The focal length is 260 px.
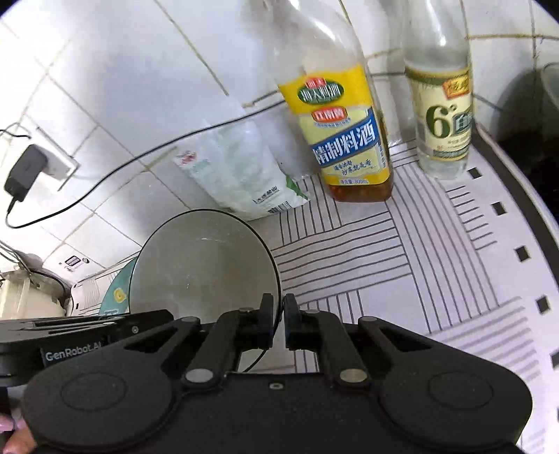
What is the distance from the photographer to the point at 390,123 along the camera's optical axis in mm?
271

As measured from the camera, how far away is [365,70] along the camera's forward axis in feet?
0.520

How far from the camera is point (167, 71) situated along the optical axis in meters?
0.202

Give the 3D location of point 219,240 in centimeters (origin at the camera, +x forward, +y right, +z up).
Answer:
(16.6, -3.8, 0.1)

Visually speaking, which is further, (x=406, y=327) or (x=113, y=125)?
(x=113, y=125)

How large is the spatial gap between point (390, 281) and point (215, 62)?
264mm

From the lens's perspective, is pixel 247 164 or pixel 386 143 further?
pixel 247 164

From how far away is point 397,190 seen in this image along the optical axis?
263 millimetres

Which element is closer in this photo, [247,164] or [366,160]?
[366,160]

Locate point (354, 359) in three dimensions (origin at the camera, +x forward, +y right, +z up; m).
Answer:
(0.063, 0.020, -0.032)

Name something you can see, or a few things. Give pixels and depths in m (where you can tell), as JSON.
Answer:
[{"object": "yellow-labelled bottle", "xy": [346, 133], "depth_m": 0.201}, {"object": "clear bottle", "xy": [442, 115]}]

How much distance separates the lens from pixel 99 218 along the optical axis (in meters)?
0.359

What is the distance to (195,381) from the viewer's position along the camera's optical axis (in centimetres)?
5.3

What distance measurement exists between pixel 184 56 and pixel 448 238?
0.307 metres

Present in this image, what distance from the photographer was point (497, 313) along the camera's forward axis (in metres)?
0.157

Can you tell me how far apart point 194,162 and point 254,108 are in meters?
0.086

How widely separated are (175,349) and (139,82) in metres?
0.263

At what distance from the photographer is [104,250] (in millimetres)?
427
